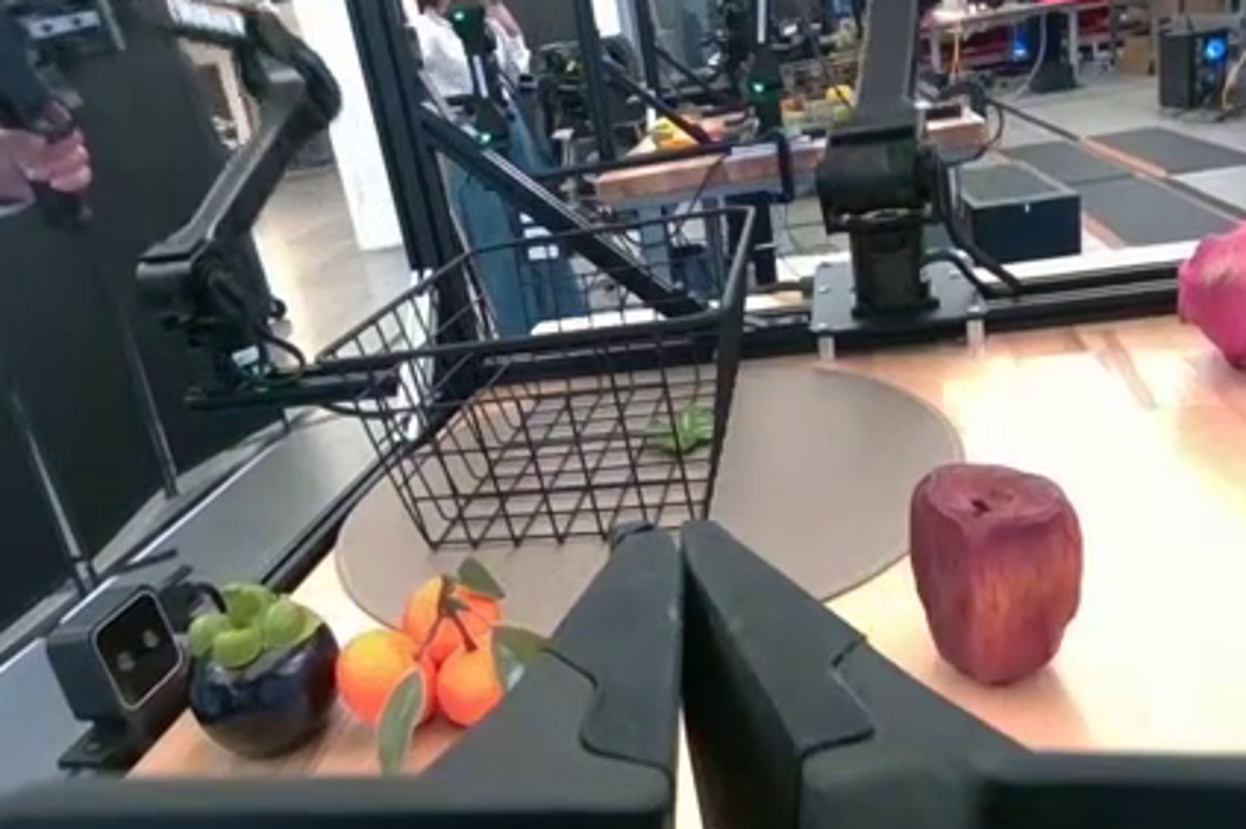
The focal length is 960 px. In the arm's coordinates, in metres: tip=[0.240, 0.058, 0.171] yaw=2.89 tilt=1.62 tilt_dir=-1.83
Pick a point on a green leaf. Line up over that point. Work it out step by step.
Green leaf: at (404, 707)
Spot straight below the gripper: below the picture
Offset right in the picture ≈ -0.113 m
Offset up in the picture ≈ 0.217 m
Picture right, in the arm's axes = (cos(yaw), sin(yaw)) = (cos(2.89), sin(2.89)) = (-0.969, 0.249)
Picture up, in the arm's axes = (-sin(yaw), cos(yaw)) = (-0.249, -0.969)
Move = offset right · picture right + offset up · picture up = -0.113 · (-0.969, 0.249) + 0.217 · (-0.249, -0.969) = (0.055, -0.238) m
Target = tip + move = (0.240, 0.058) + (0.055, -0.238) = (0.295, -0.180) m
Length of the move = √(0.055² + (-0.238)²) = 0.244 m
Lined up to begin with (within 0.02 m)? 0.244 ≥ 0.02, so no
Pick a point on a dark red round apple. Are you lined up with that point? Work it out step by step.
Dark red round apple: at (997, 560)
Spot straight below the gripper: below the picture
Offset right in the picture ≈ 0.109 m
Offset up in the picture ≈ 0.199 m
Picture right, in the arm's axes = (cos(yaw), sin(yaw)) = (cos(2.89), sin(2.89)) = (-0.969, 0.249)
Picture up, in the arm's axes = (-sin(yaw), cos(yaw)) = (-0.249, -0.969)
Move = offset right · picture right + offset up · picture up = 0.109 · (-0.969, 0.249) + 0.199 · (-0.249, -0.969) = (-0.155, -0.166) m
Target = tip + move = (0.240, 0.058) + (-0.155, -0.166) = (0.085, -0.108) m
Length of the move = √((-0.155)² + (-0.166)²) = 0.227 m
Lined up (within 0.02 m)? 0.227 ≥ 0.02, so no
